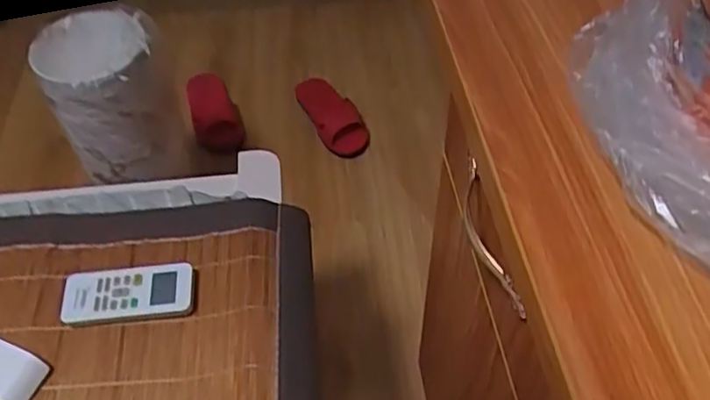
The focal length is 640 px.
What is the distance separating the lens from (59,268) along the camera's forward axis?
66.6cm

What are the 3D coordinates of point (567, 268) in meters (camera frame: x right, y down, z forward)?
(0.097, 0.031, 0.292)

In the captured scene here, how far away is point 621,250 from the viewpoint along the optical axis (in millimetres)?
282

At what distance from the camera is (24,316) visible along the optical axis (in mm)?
633

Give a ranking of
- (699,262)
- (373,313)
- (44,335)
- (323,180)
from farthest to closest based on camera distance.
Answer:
(323,180)
(373,313)
(44,335)
(699,262)

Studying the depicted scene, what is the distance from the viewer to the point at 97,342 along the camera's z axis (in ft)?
2.049

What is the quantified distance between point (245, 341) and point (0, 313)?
25.4 centimetres

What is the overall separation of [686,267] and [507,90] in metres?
0.218

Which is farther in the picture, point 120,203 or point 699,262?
point 120,203

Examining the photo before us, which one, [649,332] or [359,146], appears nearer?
[649,332]

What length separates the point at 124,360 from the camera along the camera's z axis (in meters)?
0.615

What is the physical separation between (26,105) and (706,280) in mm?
1267

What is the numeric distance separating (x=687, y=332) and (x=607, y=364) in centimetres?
4.0

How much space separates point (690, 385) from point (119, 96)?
812mm

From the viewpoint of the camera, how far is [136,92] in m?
0.889

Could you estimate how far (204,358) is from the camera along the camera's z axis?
0.608 m

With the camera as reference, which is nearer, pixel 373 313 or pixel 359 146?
pixel 373 313

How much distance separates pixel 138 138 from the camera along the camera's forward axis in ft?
3.035

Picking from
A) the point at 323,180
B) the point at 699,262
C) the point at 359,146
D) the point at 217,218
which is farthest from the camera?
the point at 359,146

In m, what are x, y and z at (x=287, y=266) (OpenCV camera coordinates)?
(-0.075, 0.073, 0.709)

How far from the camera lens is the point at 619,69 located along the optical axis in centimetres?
33.0

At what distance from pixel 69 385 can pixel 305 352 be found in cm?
24.1

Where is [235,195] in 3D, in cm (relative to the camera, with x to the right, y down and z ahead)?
(-13.8, -0.6, 73.5)
